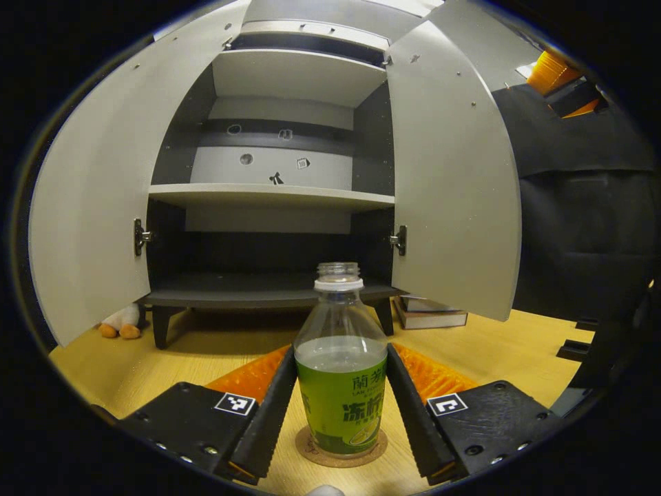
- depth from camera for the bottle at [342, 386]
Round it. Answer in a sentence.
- The distance from the camera to the bottle at [342, 386] is 10 cm.
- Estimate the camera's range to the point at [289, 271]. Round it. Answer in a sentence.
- Seen from the camera, the point at [289, 271] lies at a depth of 57 cm.
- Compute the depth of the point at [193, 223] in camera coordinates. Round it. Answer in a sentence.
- The point at [193, 223] lies at roughly 51 cm from the camera.
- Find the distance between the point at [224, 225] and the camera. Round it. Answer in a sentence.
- Judging by eye, the point at [224, 225] is 54 cm from the camera.
